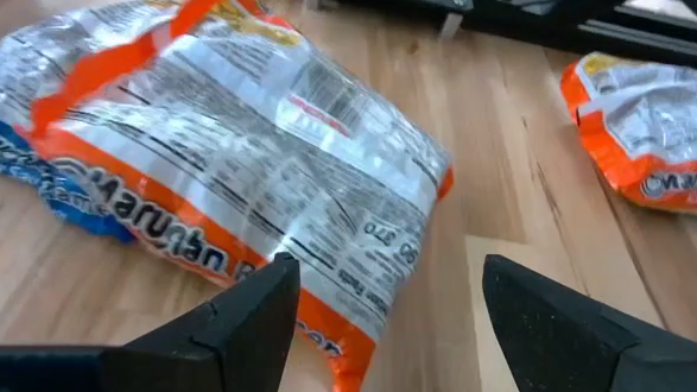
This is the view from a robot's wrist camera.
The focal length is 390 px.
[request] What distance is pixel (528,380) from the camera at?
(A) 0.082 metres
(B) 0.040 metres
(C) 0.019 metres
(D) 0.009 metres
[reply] (A)
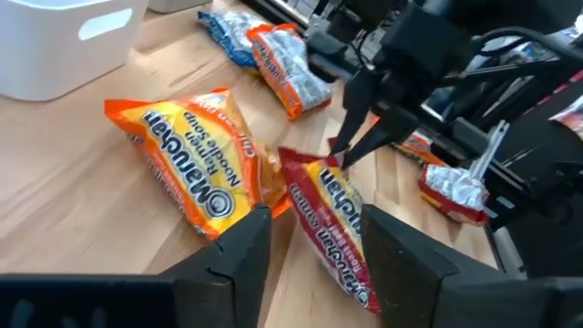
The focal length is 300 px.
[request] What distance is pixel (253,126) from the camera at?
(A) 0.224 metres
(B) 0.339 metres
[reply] (B)
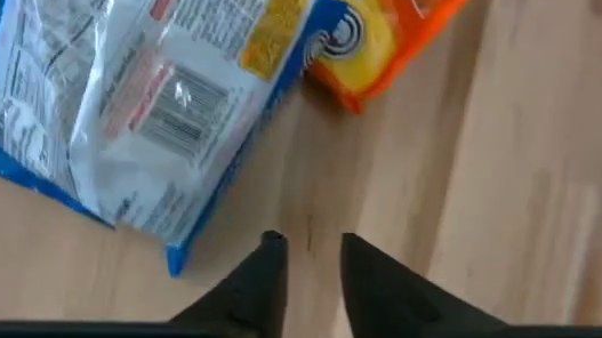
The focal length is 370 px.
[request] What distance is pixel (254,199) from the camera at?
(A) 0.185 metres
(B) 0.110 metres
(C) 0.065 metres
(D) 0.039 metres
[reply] (A)
